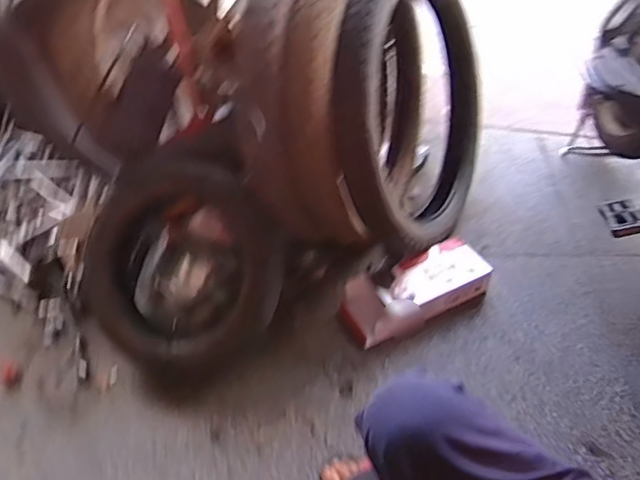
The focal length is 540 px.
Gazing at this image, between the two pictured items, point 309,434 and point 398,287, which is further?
point 398,287

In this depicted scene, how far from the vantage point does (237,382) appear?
0.956 metres

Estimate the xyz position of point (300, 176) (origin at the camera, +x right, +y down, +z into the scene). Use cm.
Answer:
(-3.5, -11.1, 94.7)

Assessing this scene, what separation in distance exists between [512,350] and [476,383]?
0.340ft

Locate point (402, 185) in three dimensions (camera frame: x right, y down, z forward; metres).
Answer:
(0.207, -0.137, 1.345)

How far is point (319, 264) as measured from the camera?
125.2 centimetres

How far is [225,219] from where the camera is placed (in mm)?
958

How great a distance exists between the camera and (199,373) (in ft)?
3.115

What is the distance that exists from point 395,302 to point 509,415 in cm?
28.1

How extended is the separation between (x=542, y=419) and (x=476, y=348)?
6.62 inches

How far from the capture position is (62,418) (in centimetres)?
93.5

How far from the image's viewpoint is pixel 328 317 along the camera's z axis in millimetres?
1094

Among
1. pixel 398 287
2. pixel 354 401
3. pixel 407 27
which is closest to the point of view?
pixel 354 401

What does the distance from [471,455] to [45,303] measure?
971 mm

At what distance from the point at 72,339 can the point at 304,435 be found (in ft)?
1.632

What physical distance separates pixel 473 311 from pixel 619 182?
0.648 m

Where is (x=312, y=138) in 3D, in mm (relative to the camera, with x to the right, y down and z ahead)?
(-12, -172, 913)

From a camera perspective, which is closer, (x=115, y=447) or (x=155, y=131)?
(x=115, y=447)

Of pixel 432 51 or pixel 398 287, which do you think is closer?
pixel 398 287

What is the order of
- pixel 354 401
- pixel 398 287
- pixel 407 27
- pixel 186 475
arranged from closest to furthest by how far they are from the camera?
pixel 186 475 → pixel 354 401 → pixel 398 287 → pixel 407 27

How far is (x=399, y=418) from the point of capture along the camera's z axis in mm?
437

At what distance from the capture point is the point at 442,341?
1053 mm

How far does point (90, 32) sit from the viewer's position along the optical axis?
0.944 m
